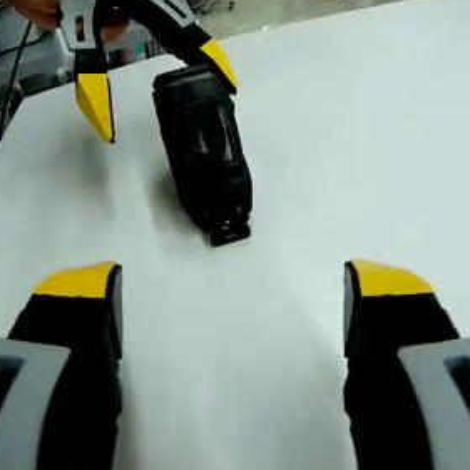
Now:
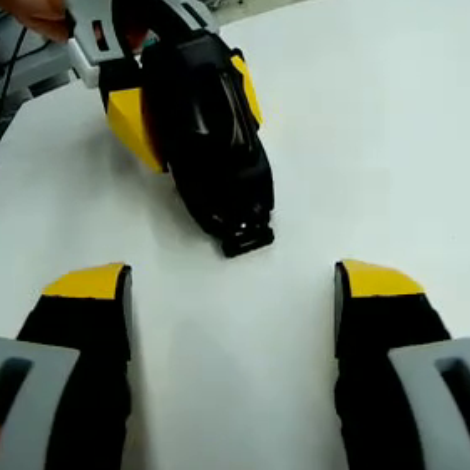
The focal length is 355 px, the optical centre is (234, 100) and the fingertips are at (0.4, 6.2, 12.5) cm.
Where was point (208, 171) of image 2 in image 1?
[203, 178]
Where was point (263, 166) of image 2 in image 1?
[245, 176]
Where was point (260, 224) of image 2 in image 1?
[240, 222]
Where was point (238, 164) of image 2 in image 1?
[225, 174]
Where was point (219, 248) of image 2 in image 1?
[207, 238]
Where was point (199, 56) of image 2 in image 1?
[203, 89]
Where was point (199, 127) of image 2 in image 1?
[201, 147]
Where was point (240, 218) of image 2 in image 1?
[225, 215]
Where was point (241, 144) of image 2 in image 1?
[230, 160]
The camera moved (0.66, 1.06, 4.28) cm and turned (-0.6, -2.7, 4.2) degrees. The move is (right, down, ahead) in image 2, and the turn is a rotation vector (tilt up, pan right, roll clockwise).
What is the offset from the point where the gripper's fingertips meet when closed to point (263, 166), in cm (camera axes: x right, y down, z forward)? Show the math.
Same point in image 1: (245, 176)
Lens distortion: small
Corrected for the turn = (245, 176) rotated by (0.6, 2.7, -4.2) degrees = (267, 171)
Disparity in y = 171 - 166 = 5 px, too small to triangulate
Estimated depth ≈ 15.5 cm
Right of the camera = (x - centre x) * depth / focal length = (263 - 234) * 15.5 / 355 = 1.3 cm
Down from the camera = (y - centre y) * depth / focal length = (166 - 100) * 15.5 / 355 = 2.9 cm
Offset = (right, down, depth) - fingertips = (1.3, 2.9, 15.5) - (0.4, 6.2, 12.5) = (0.9, -3.3, 3.0) cm
Between the fingers? no
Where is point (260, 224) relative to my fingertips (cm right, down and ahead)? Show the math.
Same point in image 1: (240, 222)
Lens distortion: small
Corrected for the turn = (240, 222) rotated by (0.6, 2.7, -4.2) degrees = (265, 217)
Disparity in y = 217 - 224 = -7 px, too small to triangulate
Estimated depth ≈ 15.0 cm
Right of the camera ≈ 1.1 cm
Down from the camera ≈ 5.5 cm
Offset = (right, down, depth) - fingertips = (1.1, 5.5, 15.0) - (0.4, 6.2, 12.5) = (0.7, -0.7, 2.5) cm
Between the fingers? no
